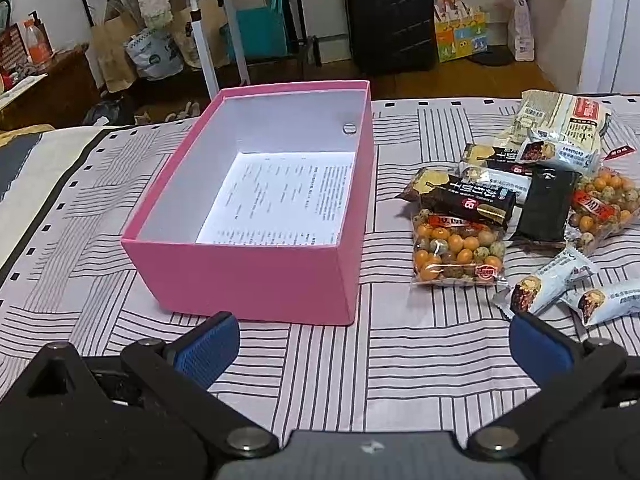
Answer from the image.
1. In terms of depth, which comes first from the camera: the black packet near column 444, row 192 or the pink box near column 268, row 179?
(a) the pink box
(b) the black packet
b
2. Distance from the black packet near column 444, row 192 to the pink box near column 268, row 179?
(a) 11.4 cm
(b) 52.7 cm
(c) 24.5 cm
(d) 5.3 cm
c
